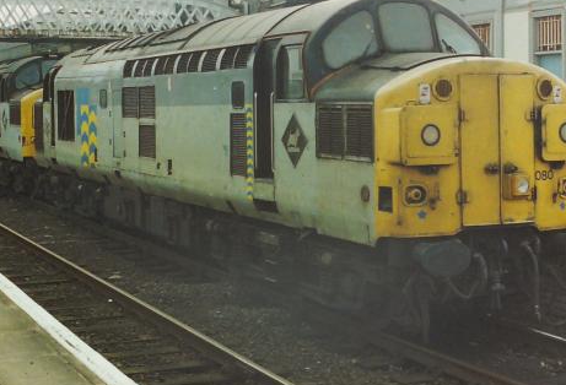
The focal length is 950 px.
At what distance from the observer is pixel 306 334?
32.4 ft

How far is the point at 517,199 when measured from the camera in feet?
29.9

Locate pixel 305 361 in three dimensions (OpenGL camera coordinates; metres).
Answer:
(0.20, -1.58, -9.02)

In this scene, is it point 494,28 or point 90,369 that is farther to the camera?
point 494,28

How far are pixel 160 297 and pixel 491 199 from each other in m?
4.72

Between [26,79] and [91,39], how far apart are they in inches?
790

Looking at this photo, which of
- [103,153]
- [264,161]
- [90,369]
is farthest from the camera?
[103,153]

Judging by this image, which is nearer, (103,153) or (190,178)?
(190,178)

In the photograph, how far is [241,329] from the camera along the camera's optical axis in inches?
403

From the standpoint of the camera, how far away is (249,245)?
462 inches

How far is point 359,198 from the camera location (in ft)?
29.1

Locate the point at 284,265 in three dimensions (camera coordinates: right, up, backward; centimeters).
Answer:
(1, -83, -1090)

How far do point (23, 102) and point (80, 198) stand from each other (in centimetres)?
349

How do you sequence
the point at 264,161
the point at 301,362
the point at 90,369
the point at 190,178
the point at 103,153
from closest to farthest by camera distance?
the point at 90,369 → the point at 301,362 → the point at 264,161 → the point at 190,178 → the point at 103,153

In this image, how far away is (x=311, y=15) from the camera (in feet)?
33.0

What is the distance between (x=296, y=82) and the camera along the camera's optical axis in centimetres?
989

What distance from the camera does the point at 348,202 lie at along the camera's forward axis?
9.04 m

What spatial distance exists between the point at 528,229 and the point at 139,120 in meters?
6.76

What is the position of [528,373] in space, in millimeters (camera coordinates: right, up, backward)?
(2201, -1623, -8747)

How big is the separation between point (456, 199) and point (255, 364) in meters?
2.36

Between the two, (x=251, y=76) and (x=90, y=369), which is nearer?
(x=90, y=369)

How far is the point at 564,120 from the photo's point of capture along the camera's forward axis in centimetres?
920

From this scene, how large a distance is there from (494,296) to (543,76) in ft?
7.05
